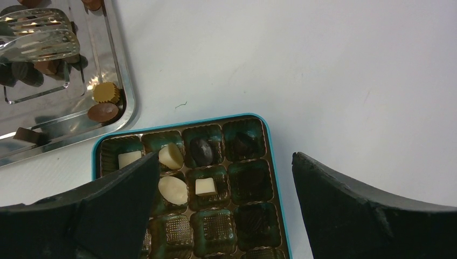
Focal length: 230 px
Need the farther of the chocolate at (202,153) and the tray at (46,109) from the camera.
The tray.
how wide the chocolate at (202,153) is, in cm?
Approximately 2.5 cm.
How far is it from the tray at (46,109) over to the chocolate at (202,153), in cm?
Approximately 22.6 cm.
